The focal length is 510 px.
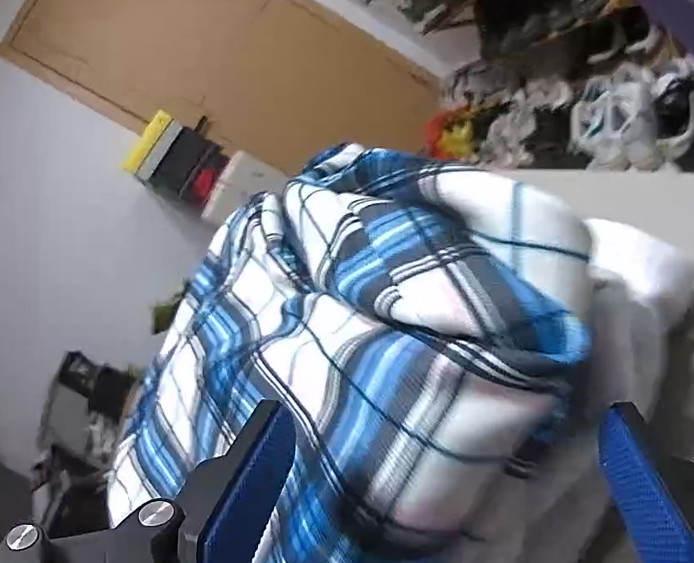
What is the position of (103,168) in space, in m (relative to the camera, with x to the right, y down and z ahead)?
(-0.999, -0.437, 1.862)

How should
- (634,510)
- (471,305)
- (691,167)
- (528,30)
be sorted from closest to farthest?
(634,510) → (471,305) → (691,167) → (528,30)

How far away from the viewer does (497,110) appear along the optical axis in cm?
133.2

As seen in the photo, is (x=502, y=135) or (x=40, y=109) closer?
(x=502, y=135)

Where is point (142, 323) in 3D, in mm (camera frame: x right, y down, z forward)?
(-863, 176, 2016)

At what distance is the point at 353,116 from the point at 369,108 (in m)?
0.072

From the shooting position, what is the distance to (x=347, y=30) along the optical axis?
191.7 centimetres

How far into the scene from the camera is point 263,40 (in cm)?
186.8

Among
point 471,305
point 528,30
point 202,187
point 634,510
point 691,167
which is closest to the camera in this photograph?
point 634,510

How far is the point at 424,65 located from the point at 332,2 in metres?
0.480

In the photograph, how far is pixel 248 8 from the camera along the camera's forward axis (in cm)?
182.8

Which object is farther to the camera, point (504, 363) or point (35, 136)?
point (35, 136)

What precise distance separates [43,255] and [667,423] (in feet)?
7.345

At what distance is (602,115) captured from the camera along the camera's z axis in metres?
0.819

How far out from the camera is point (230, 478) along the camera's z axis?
0.282 ft

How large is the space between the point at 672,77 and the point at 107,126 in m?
1.921

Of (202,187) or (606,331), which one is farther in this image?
(202,187)

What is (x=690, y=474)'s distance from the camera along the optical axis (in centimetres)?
7.1

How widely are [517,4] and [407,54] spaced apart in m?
0.984

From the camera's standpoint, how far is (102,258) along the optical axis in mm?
1934

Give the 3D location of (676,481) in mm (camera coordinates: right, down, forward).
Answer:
(56, 36, 71)

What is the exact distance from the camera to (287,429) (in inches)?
4.30

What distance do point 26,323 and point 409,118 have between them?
6.189ft
